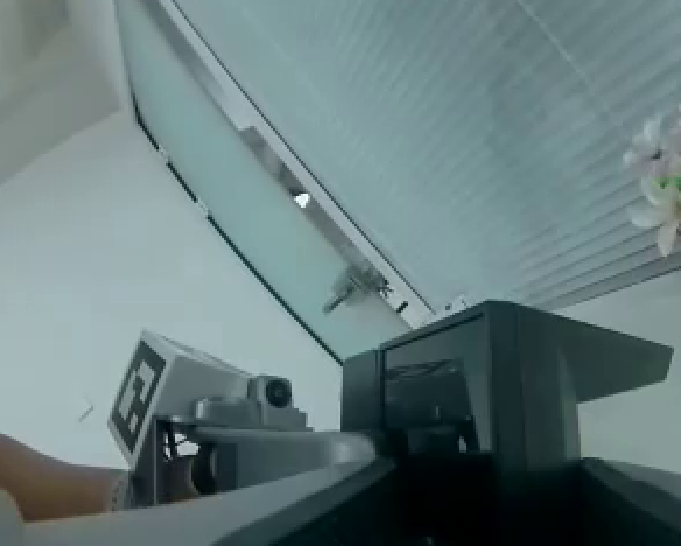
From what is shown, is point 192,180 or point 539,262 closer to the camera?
point 539,262

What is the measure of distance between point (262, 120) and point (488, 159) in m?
0.553

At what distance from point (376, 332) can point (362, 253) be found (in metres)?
0.358

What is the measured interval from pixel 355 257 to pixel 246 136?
376 millimetres

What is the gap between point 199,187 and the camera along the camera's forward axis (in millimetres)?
1536

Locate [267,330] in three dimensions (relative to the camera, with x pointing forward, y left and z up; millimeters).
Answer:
(1616, 324, -244)

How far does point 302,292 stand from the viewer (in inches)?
53.08

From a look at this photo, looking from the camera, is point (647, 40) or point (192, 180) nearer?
point (647, 40)

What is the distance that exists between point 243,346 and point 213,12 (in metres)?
1.213

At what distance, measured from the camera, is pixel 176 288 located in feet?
5.239

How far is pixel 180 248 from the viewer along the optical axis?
5.389 ft

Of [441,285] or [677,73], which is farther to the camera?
[441,285]

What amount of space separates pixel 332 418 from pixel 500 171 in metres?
1.384

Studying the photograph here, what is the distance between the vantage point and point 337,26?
1.715ft

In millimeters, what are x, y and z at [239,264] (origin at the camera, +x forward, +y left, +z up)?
(1670, 453, 36)

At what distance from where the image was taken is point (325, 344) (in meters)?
1.580

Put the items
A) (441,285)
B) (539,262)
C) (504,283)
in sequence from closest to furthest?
(539,262) → (504,283) → (441,285)

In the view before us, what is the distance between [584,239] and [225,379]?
1.479ft

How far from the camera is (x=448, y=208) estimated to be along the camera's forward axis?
1.850 ft

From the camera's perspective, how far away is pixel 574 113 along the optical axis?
32.5 cm

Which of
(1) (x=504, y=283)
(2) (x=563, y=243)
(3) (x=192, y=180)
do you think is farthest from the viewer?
(3) (x=192, y=180)

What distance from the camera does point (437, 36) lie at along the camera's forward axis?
1.334 ft

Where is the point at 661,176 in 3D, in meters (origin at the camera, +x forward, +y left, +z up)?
(0.189, -0.236, 0.081)
